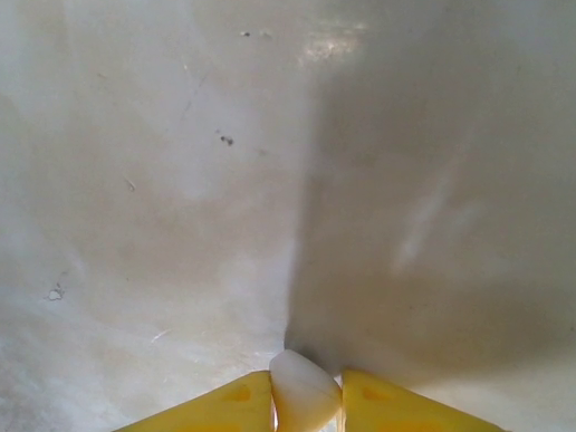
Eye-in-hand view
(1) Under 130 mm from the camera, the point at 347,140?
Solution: Yes
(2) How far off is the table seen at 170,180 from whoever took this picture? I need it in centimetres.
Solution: 8.4 cm, roughly.
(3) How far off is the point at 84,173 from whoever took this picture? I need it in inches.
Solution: It's 3.6 in away.
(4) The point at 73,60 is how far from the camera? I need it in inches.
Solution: About 3.2 in.
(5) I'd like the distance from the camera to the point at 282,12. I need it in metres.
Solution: Looks like 0.064 m.
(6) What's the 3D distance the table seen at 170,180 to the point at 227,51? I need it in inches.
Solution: About 1.1 in apart.
